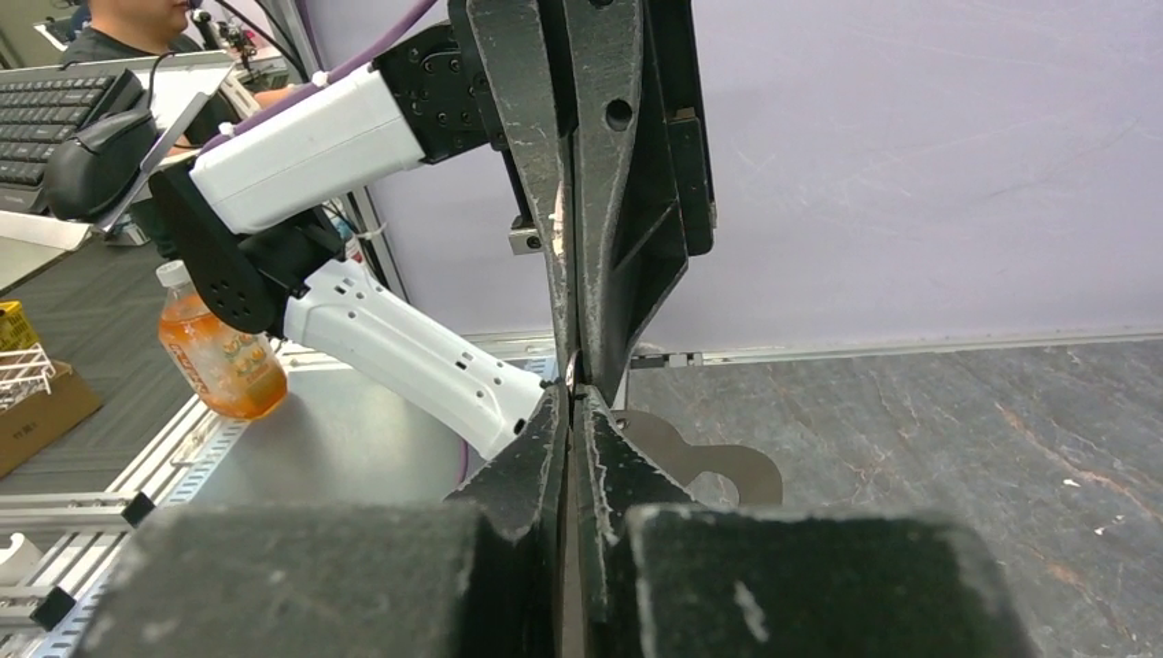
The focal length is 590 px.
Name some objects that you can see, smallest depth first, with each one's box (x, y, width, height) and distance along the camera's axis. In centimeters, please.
1. black computer mouse: [43, 108, 115, 114], 41.7 cm
2. black keyboard: [0, 62, 143, 152], 49.7 cm
3. cardboard box: [0, 361, 101, 116], 201.7 cm

